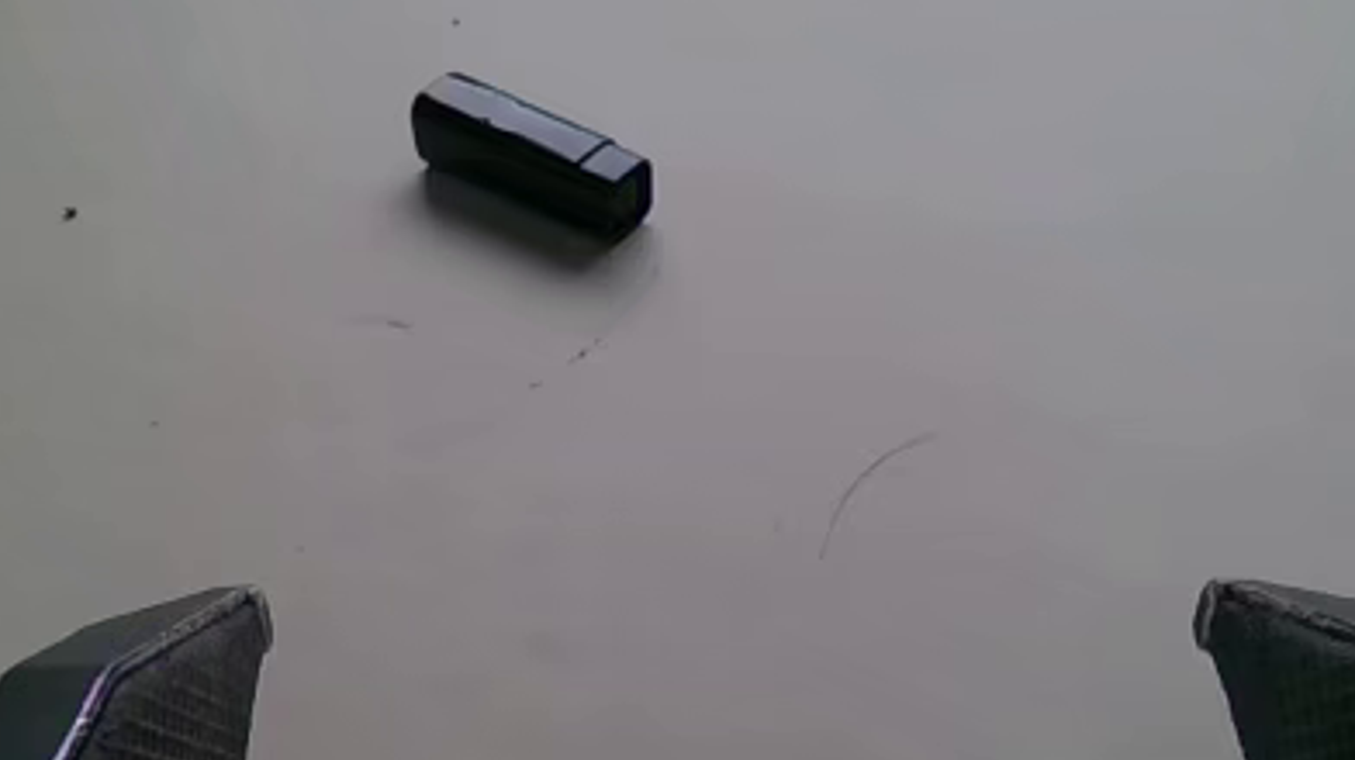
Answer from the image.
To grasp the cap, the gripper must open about 11 mm.
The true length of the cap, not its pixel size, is 34 mm.
